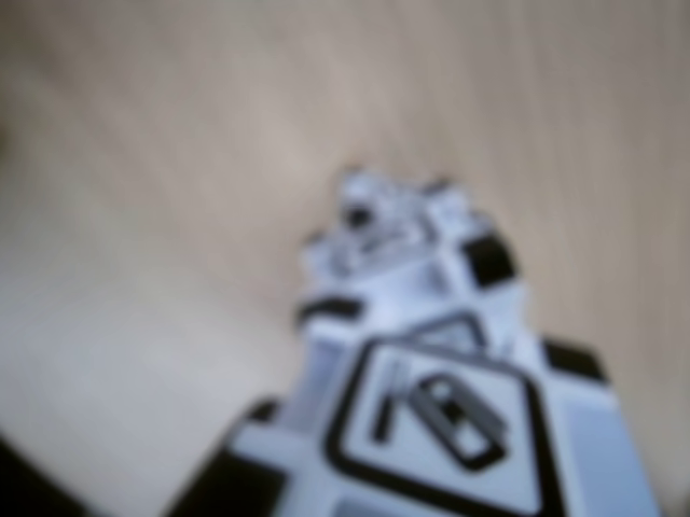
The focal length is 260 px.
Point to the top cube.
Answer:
(442, 420)

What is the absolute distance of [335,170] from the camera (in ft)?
0.471

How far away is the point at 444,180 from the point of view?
147 millimetres
